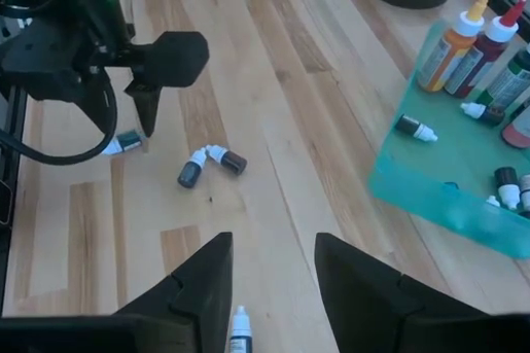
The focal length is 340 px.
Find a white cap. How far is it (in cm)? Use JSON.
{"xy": [240, 318], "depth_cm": 28.0}
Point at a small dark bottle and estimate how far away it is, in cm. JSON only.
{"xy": [187, 178], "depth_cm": 34.5}
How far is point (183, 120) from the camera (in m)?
0.406
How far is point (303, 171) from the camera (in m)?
0.374
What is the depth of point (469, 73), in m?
0.407
